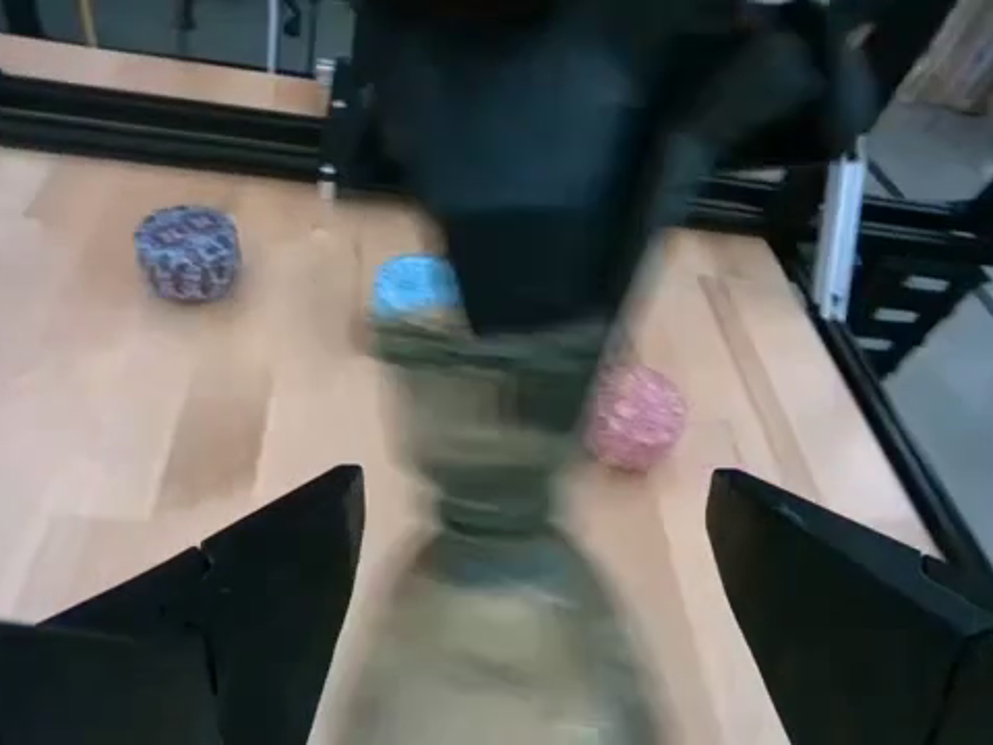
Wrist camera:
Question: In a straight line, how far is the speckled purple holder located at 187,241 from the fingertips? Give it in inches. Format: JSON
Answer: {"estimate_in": 15.3}

